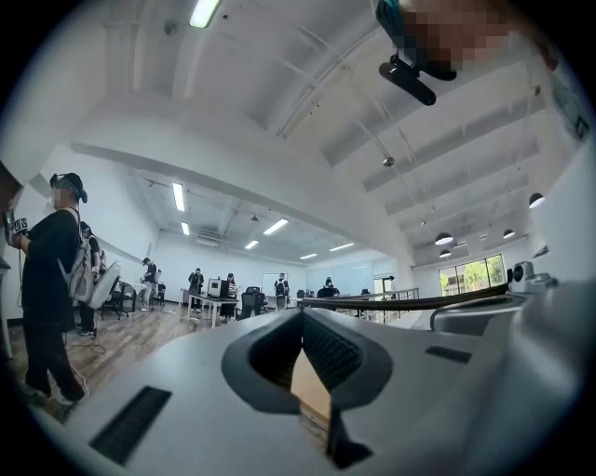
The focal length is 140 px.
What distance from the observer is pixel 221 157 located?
1.36 meters

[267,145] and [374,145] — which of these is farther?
[374,145]

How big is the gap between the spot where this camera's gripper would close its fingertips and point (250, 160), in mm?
1920

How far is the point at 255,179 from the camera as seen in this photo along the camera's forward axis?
1589mm

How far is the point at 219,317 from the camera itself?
362.3 centimetres

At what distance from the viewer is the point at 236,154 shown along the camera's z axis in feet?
4.87

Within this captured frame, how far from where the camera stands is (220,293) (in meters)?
3.02

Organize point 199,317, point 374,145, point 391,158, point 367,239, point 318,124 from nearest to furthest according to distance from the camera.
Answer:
1. point 391,158
2. point 318,124
3. point 374,145
4. point 367,239
5. point 199,317

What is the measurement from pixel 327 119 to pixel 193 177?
2159 millimetres

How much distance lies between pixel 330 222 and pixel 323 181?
0.78 metres

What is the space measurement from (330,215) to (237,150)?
1679 mm

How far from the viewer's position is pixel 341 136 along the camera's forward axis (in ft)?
7.05

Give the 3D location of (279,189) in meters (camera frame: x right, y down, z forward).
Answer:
(-0.229, -0.657, 1.776)

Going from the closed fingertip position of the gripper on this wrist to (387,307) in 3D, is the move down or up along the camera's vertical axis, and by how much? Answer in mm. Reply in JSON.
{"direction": "down", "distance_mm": 479}

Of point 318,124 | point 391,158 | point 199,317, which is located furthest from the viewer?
point 199,317

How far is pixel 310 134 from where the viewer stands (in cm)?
213.9

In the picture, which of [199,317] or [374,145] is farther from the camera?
[199,317]

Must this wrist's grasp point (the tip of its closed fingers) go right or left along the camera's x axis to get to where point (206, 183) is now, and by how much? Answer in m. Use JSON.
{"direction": "left", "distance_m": 1.021}

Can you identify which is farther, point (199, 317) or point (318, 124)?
point (199, 317)

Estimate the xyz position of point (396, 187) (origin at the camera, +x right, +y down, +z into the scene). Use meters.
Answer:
(2.633, -1.379, 3.158)

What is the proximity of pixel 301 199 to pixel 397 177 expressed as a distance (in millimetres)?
2543

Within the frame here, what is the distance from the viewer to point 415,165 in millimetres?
2325

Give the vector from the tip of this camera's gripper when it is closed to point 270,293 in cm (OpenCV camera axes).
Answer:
(-104.1, 205.8, 505.0)

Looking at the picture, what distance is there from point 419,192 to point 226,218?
605.4 centimetres

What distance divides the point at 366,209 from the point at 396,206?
1.57 meters

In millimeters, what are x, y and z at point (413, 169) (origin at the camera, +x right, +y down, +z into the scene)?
(2541, -1528, 2377)

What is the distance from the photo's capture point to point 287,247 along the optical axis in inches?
239.77
